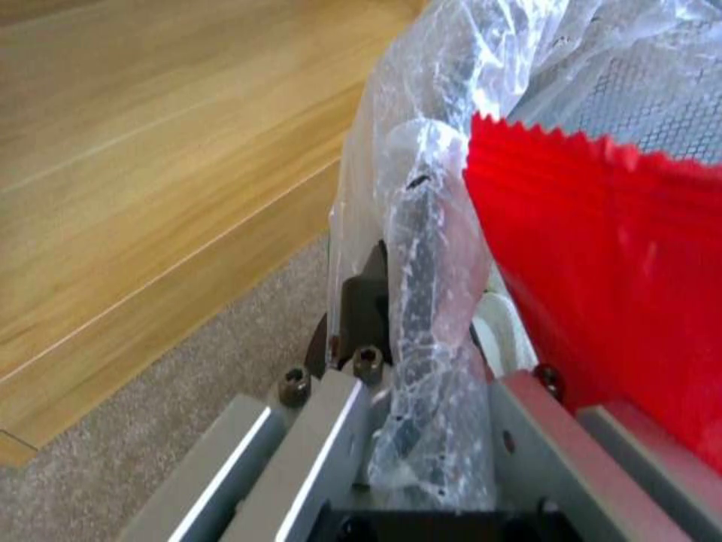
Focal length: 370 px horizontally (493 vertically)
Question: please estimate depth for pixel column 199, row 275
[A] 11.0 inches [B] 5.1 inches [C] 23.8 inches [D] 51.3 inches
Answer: [A]

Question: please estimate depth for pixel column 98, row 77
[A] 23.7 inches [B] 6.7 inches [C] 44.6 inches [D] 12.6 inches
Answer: [D]

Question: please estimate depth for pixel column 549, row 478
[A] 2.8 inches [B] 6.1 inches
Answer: [A]

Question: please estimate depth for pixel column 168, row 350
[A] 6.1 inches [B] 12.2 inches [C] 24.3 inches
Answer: [B]

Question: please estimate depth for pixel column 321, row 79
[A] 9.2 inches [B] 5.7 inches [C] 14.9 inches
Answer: [C]

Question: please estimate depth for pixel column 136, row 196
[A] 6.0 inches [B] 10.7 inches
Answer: [B]

